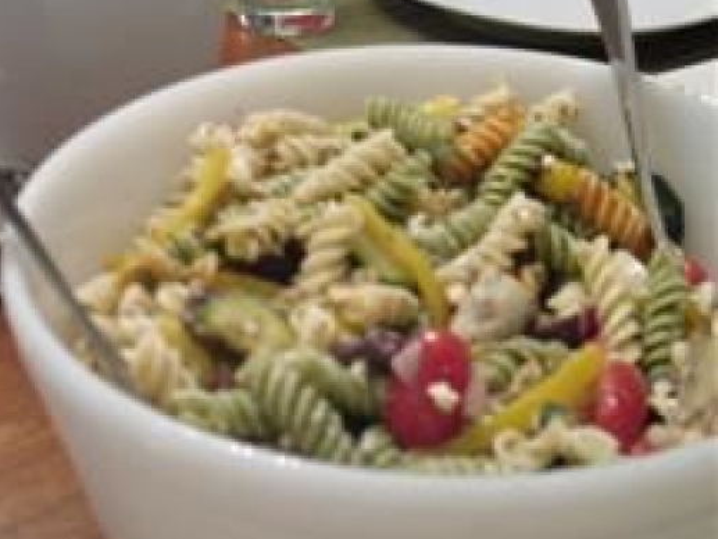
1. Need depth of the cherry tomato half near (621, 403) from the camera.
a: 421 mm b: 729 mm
b
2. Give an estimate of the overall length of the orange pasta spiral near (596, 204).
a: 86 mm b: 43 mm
b
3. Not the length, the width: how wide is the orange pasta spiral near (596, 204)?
14 mm
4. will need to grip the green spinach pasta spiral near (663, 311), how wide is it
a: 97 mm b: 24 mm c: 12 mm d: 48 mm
c
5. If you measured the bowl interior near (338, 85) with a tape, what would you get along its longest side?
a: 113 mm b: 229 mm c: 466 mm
b
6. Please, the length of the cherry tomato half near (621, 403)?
25 mm
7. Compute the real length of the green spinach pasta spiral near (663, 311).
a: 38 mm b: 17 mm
a
